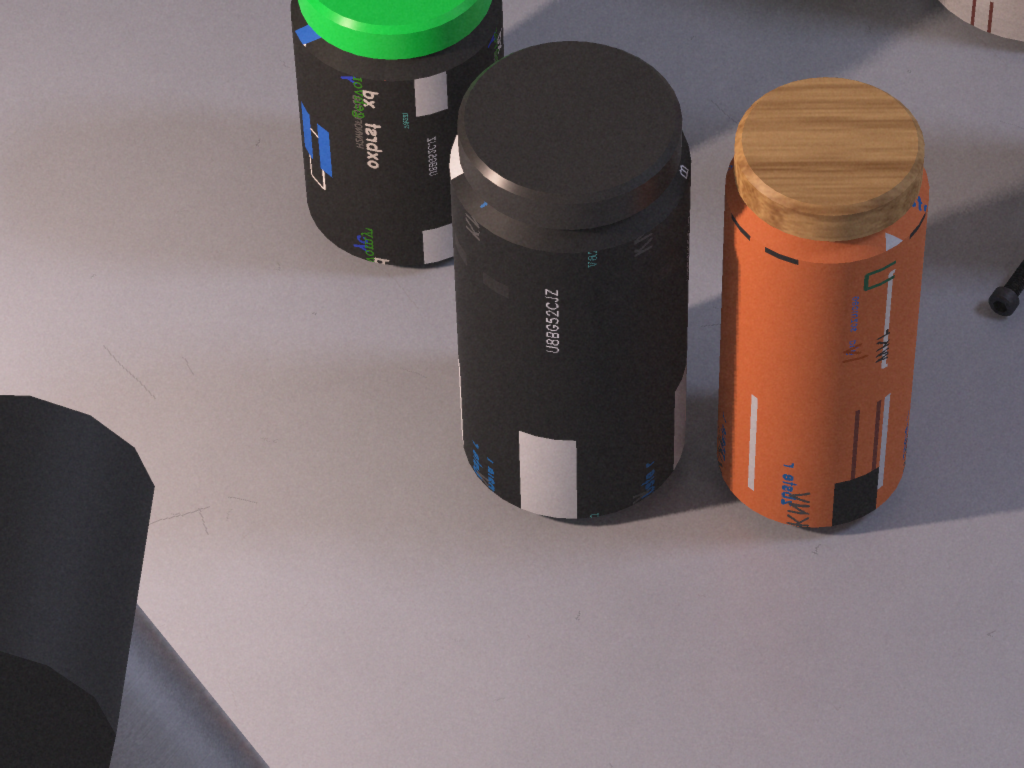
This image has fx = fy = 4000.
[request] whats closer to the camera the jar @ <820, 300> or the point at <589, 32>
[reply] The jar @ <820, 300> is the nearer one.
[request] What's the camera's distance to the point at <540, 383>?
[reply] I'd say 121.0 centimetres.
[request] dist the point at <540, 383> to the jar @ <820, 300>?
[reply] The distance is about 9.4 centimetres.
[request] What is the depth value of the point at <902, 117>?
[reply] Somewhere near 116.8 centimetres.
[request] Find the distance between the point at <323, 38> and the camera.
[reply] Maybe 126.3 centimetres.
